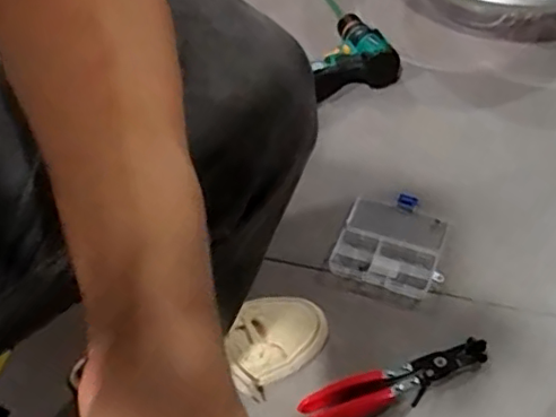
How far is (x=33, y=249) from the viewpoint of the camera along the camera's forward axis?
383mm

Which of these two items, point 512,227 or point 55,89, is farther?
point 512,227

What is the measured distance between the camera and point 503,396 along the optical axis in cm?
65.9

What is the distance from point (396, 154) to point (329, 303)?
25.3cm

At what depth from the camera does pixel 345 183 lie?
861 mm

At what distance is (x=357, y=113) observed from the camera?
37.99 inches

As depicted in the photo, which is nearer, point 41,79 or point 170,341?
point 170,341

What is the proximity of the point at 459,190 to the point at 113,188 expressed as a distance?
65.9 centimetres

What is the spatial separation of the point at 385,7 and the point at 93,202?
917mm

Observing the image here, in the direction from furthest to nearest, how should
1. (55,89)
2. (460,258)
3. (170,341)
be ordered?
(460,258) > (55,89) > (170,341)

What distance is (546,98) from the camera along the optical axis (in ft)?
3.060

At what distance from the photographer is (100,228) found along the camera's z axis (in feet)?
0.879

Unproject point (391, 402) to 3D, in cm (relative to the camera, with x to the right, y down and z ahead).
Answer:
(12.2, 21.0, 67.3)

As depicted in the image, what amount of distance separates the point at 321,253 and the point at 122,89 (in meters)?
0.542

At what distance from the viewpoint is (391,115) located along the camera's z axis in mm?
955

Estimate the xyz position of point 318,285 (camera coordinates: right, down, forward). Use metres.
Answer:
(0.049, 0.094, 0.779)

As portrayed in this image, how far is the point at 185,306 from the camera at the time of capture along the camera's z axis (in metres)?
0.232

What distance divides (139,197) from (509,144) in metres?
0.743

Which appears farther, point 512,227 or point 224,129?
point 512,227

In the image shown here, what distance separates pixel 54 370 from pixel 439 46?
0.734 meters

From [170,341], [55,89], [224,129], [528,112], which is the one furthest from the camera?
[528,112]

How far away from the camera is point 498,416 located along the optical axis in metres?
0.645

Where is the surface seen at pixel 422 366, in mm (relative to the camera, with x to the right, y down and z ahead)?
(160, 176, 690)
